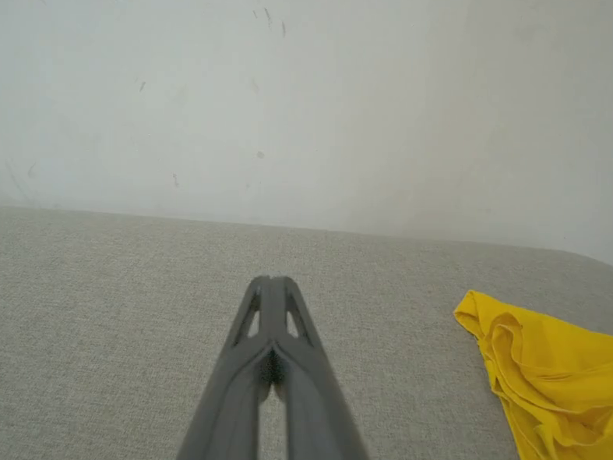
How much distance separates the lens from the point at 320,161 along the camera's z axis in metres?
0.520

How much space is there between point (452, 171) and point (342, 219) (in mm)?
157

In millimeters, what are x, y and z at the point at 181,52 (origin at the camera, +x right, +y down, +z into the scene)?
(-154, -219, 463)

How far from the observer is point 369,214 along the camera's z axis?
0.554 meters

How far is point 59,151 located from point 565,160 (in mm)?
685

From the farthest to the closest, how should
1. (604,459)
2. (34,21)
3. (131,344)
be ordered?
1. (34,21)
2. (131,344)
3. (604,459)

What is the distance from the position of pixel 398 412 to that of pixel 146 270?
0.738 feet

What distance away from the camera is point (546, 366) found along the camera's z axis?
24.1 cm

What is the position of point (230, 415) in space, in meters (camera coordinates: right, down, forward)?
(-0.013, 0.031, 0.062)

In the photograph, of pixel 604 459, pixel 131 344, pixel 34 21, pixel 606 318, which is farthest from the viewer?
pixel 34 21

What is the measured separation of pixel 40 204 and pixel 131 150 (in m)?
0.189

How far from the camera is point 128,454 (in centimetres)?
18.4

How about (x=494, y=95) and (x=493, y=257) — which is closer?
(x=493, y=257)

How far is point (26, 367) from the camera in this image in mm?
219

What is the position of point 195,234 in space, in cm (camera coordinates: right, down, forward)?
(-11.6, 0.5, 38.9)

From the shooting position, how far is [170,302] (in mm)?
284

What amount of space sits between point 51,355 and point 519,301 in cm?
36.5

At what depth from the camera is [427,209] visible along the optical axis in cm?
54.6

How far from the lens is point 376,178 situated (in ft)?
1.738

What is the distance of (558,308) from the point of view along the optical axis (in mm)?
340

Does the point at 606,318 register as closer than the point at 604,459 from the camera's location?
No

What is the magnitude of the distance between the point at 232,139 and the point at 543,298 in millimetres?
391

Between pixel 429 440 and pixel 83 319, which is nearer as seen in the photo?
pixel 429 440
